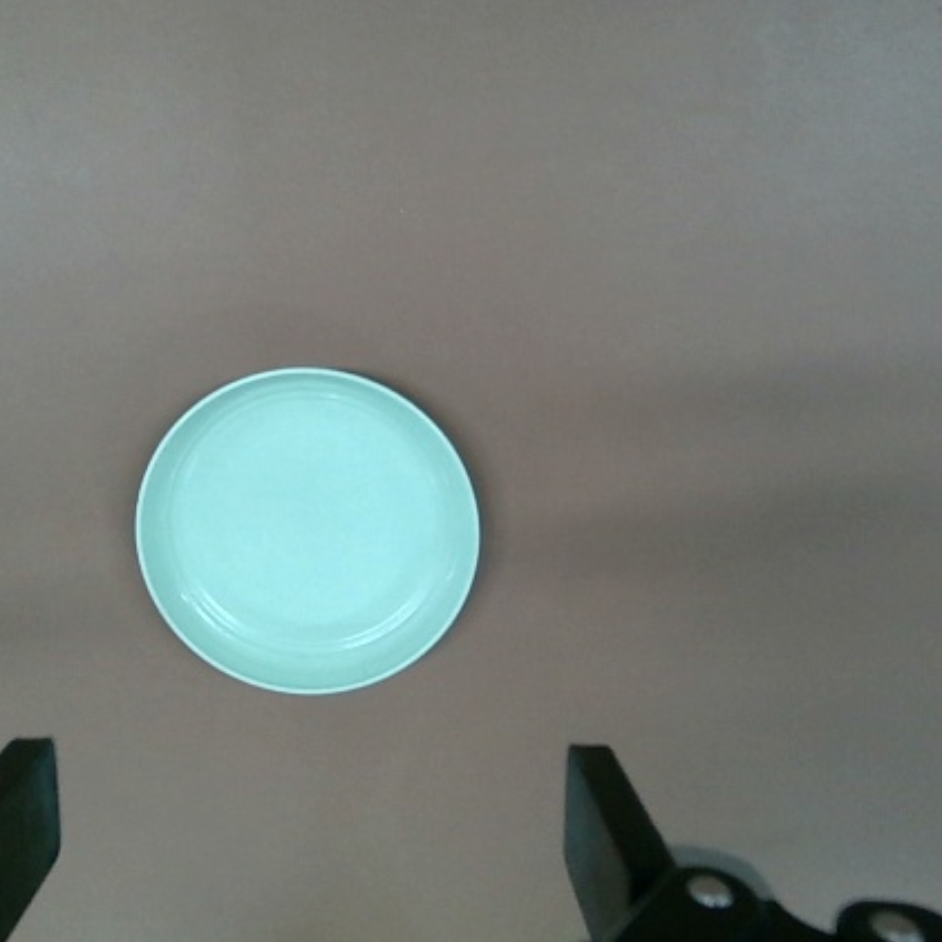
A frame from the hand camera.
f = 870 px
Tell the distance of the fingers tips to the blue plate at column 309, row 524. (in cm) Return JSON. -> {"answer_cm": 36.0}
